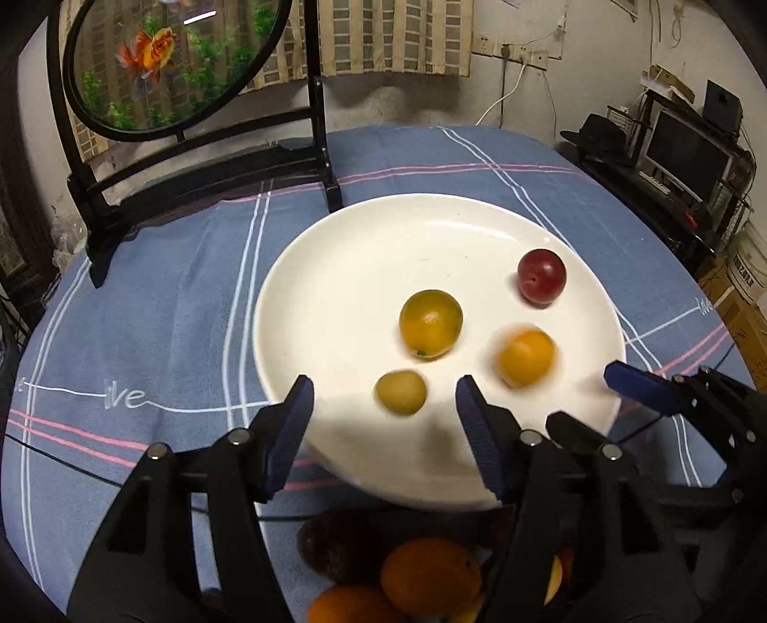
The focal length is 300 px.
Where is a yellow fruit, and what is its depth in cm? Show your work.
Pixel: (430, 317)
Edge pixels: (416, 293), (446, 352)
Span in the image = √((446 - 416)² + (352 - 293)²) = 66 px
Actual span ≈ 3.9 cm
Depth = focal length · actual span / span in the image = 300 · 3.9 / 66 = 17.7 cm
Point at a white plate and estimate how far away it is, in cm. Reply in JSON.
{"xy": [331, 299], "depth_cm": 21.2}
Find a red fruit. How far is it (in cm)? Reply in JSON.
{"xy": [541, 275], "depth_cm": 19.2}
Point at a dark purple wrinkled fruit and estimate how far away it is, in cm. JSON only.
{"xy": [339, 544], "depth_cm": 10.1}
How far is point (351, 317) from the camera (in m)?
0.205
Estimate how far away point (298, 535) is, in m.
0.108
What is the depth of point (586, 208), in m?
0.300
